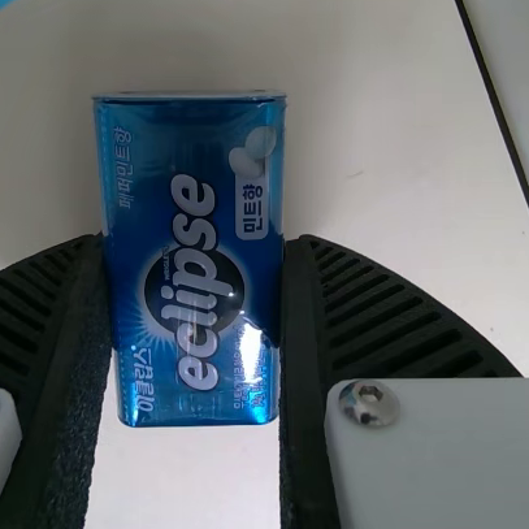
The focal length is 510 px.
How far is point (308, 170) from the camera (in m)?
0.143
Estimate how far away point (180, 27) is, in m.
0.126
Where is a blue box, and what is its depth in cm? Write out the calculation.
Pixel: (191, 161)
Endpoints: (105, 260), (281, 258)
Apparent size = sqrt((281 - 105)^2 + (260 - 258)^2) = 176 px
True size: about 3.7 cm
Distance from the camera = focal length * true size / apparent size = 510 * 3.7 / 176 = 10.7 cm
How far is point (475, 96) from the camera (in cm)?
14.4
